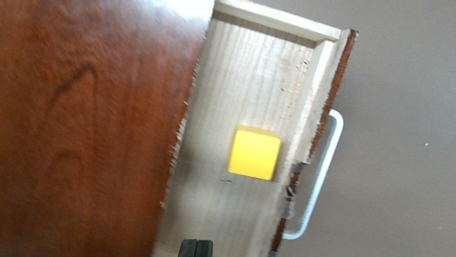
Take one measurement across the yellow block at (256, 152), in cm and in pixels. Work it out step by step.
Physical span ~ 4.9 cm
Opposite edges: (233, 148), (277, 157)
Span in the image = sqrt((277 - 233)**2 + (157 - 148)**2) = 45 px
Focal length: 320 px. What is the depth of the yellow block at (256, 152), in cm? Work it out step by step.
Distance = focal length * physical span / span in the image = 320 * 4.9 / 45 = 34.8 cm
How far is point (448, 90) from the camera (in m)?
0.486
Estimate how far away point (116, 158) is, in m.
0.321
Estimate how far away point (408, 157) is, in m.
0.510
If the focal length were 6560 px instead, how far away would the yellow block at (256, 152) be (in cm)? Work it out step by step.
Distance = focal length * physical span / span in the image = 6560 * 4.9 / 45 = 714.3 cm
